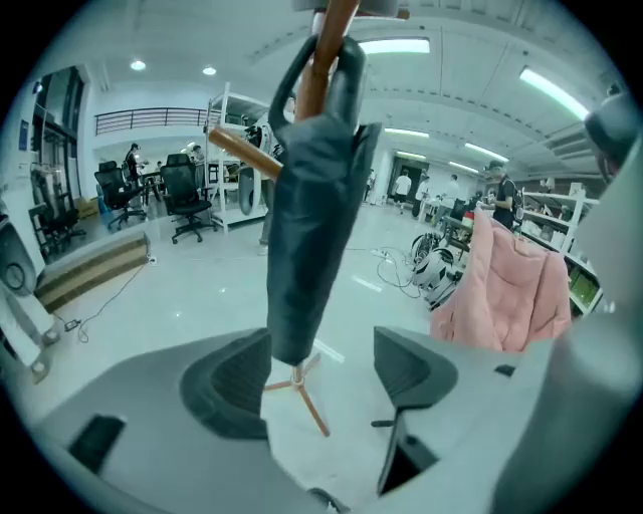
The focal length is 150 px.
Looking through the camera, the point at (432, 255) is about 1228 mm away.
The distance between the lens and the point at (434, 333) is 523 mm.
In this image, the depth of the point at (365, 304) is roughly 1046 mm.
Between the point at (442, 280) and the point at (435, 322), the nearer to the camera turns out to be the point at (435, 322).
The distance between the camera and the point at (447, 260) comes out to 1156 mm.
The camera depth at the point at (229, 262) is 1253 mm.
